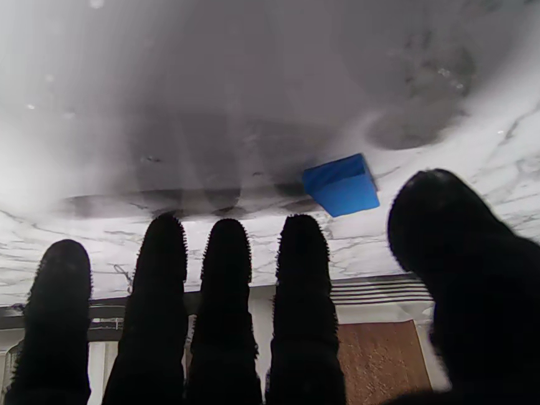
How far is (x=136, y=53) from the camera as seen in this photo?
58mm

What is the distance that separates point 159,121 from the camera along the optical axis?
7.9 centimetres

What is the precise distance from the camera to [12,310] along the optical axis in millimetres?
446

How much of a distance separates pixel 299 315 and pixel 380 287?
0.495 m

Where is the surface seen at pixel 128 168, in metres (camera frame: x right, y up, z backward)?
(-0.043, 0.010, -0.098)

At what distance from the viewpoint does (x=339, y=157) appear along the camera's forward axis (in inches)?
4.58

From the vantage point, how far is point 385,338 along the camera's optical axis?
1.750 ft

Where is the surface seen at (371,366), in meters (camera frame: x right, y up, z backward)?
(0.142, -0.234, -0.514)

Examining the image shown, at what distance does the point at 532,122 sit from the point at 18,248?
0.217 metres

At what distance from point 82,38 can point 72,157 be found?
0.145 feet

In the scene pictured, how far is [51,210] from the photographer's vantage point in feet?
0.390

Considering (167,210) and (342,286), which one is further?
(342,286)

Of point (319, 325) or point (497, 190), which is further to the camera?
point (497, 190)

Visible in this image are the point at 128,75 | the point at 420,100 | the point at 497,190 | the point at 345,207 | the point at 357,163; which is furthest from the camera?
the point at 497,190

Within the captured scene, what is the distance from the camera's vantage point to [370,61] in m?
0.073

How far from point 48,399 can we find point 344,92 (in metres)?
0.103

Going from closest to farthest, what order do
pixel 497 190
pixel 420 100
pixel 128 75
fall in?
pixel 128 75 < pixel 420 100 < pixel 497 190

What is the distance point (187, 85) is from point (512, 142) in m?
0.113

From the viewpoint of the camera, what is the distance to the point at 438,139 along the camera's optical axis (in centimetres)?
11.5

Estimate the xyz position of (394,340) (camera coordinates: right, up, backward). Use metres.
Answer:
(0.180, -0.204, -0.536)

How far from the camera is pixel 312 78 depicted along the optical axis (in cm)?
7.5

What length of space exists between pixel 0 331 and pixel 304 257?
1.839 feet

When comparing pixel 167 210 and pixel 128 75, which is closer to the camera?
pixel 128 75
